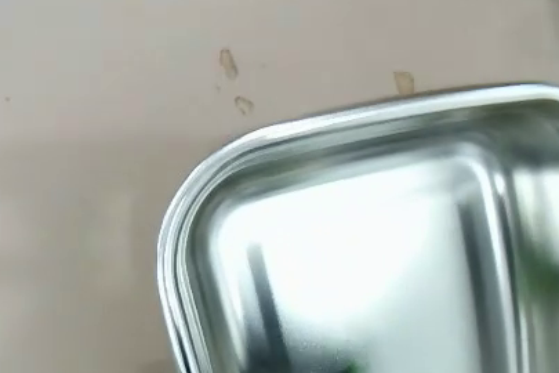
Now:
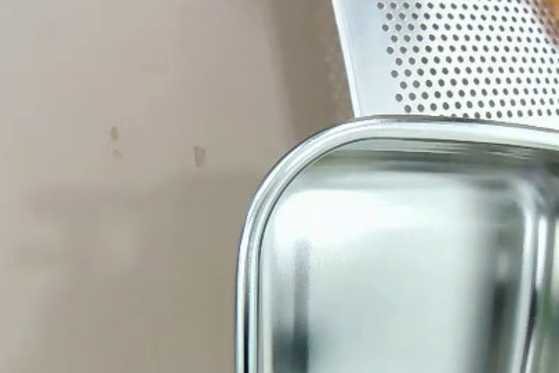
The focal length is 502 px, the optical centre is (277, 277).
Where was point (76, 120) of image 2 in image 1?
[139, 44]
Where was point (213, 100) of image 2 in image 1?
out of view
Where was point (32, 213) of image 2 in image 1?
[82, 252]
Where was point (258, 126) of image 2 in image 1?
[487, 26]
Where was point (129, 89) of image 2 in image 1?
out of view
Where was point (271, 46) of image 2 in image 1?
out of view
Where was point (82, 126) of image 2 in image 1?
[153, 53]
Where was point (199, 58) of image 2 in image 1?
out of view
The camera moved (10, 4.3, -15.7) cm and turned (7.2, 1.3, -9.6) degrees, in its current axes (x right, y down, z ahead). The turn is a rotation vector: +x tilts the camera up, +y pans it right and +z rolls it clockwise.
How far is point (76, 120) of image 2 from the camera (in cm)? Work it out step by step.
In image 1: (139, 44)
Lens distortion: too large to triangulate
Depth: about 30.8 cm
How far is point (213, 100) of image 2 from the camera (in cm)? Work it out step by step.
In image 1: out of view, so can't triangulate
Depth: about 32.2 cm
